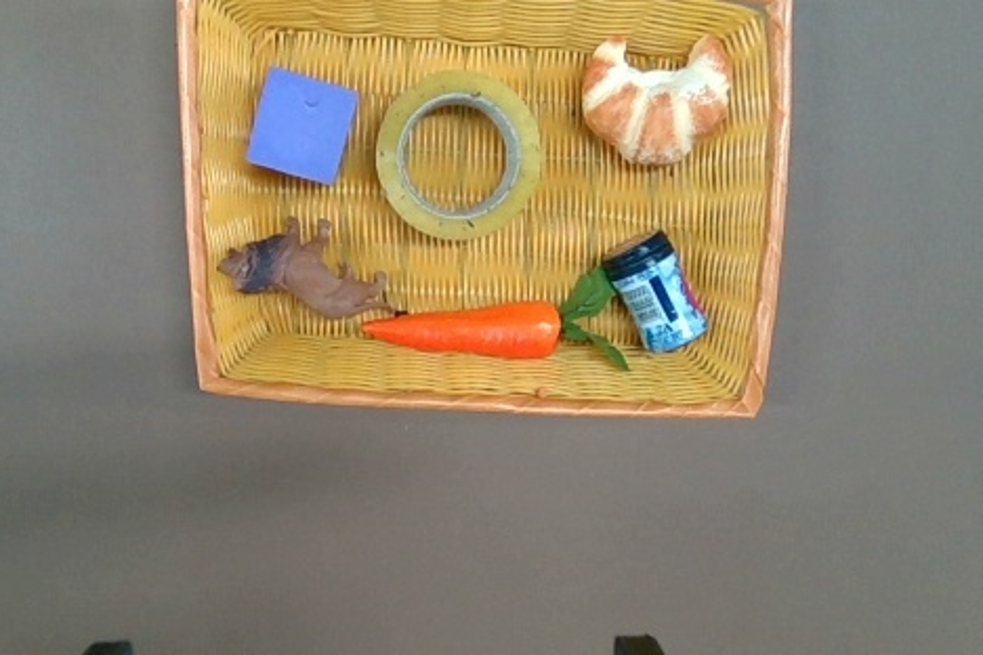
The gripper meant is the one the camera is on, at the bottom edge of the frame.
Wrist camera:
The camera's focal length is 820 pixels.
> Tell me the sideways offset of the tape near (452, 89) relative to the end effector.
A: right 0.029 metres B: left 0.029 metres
A: right 0.029 metres
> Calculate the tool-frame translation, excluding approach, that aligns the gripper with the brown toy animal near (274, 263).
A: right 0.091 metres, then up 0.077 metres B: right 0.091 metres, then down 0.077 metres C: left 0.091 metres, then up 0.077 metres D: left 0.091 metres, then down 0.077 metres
C: left 0.091 metres, then up 0.077 metres
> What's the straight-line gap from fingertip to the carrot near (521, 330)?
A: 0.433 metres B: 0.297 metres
A: 0.433 metres
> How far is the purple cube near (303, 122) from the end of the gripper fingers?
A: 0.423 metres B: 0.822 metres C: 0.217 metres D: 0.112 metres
A: 0.423 metres
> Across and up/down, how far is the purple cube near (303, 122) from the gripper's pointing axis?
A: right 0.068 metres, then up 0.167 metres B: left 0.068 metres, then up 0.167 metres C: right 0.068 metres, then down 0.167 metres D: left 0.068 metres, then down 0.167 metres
B: left 0.068 metres, then up 0.167 metres
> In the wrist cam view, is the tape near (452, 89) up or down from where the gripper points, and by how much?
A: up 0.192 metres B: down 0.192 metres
A: up 0.192 metres
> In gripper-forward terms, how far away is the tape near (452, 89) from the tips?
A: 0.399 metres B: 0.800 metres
A: 0.399 metres
